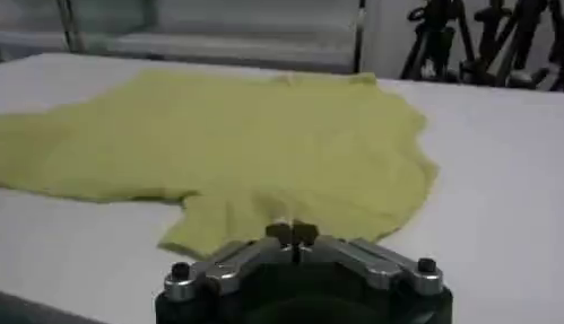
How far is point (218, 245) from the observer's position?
11.71 inches

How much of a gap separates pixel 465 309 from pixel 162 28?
1556 mm

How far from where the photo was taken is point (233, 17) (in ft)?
5.078

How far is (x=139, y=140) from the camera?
46.8 cm

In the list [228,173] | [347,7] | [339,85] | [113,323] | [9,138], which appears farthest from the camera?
[347,7]

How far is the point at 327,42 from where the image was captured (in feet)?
4.176

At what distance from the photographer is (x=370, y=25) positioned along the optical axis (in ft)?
4.850

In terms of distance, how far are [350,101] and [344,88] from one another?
61 millimetres

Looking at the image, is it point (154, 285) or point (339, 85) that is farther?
point (339, 85)

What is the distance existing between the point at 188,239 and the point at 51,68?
0.690 metres

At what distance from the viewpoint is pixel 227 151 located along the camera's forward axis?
17.26 inches

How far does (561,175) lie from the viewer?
0.397m

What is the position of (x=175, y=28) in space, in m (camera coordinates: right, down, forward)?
(-0.432, -0.541, 1.502)

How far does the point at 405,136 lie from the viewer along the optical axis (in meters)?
0.467

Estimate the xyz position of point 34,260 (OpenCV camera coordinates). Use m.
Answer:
(-0.193, 0.076, 0.291)

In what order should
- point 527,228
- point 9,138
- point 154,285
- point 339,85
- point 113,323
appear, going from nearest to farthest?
point 113,323, point 154,285, point 527,228, point 9,138, point 339,85

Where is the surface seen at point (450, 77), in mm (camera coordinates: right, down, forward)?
(528, -266, 1162)

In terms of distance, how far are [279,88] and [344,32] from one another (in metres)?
0.870

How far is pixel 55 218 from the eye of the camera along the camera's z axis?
0.337m

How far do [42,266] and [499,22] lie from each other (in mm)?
1263

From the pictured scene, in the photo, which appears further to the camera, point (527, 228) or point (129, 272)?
point (527, 228)

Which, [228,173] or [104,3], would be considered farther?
[104,3]

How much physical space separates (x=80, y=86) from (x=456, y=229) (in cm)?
65.4
